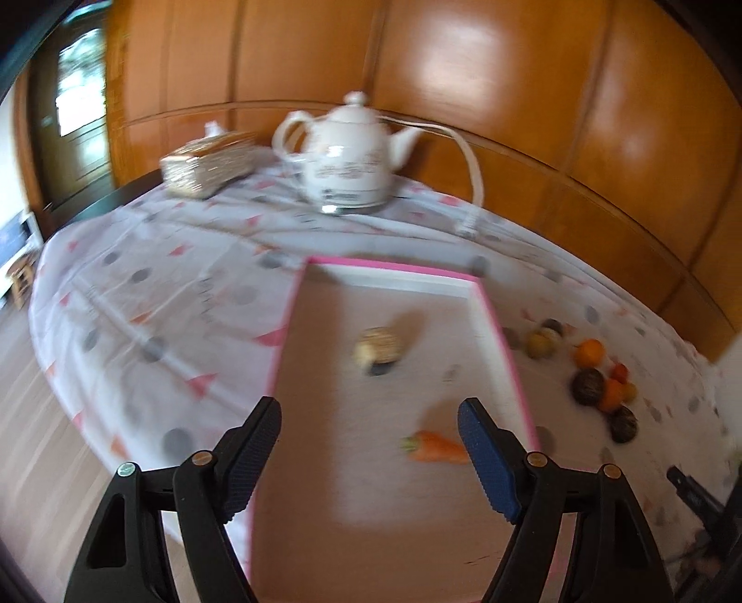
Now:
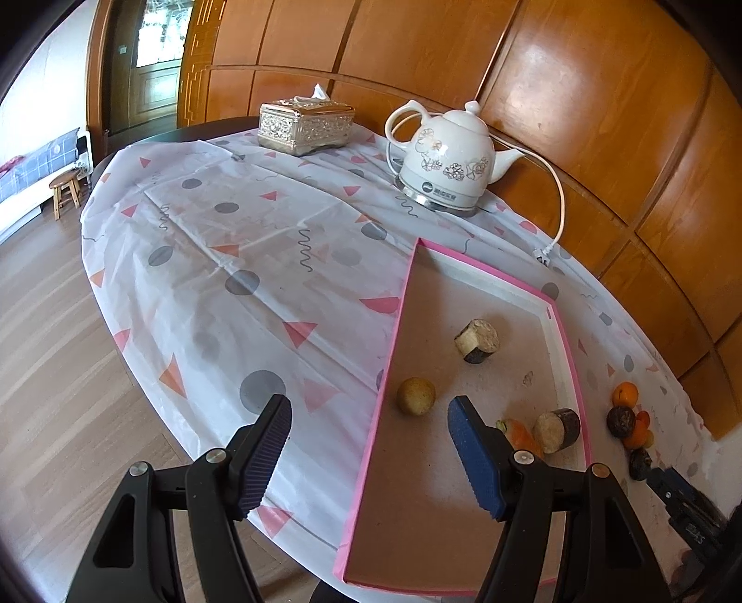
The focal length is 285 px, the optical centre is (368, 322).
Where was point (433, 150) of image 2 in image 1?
[324, 155]
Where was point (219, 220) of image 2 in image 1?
[134, 290]
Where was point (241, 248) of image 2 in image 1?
[152, 314]
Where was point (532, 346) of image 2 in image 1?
[456, 335]
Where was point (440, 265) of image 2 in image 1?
[337, 276]
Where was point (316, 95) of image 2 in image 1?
[212, 133]
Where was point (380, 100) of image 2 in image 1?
[278, 117]
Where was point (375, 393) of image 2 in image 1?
hidden
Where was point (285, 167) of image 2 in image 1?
[192, 215]
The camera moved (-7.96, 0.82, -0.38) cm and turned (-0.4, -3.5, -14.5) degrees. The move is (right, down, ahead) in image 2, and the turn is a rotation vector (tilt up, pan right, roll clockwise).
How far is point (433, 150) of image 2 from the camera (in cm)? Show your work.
Same point in image 1: (324, 155)
Lens distortion: too large to triangulate
Estimated depth ≈ 37.0 cm
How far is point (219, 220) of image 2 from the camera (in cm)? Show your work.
Same point in image 1: (134, 290)
Lens distortion: too large to triangulate
Estimated depth ≈ 27.5 cm
